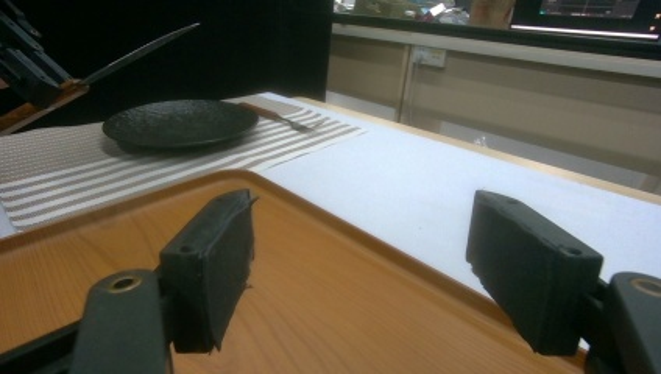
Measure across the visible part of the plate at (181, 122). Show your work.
Actual size ~ 20.3 cm
Edge pixels: (103, 124), (254, 124)
Size in the image = 254 - 103 = 151 px
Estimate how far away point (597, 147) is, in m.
1.108
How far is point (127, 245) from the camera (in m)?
0.270
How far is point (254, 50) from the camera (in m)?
0.826
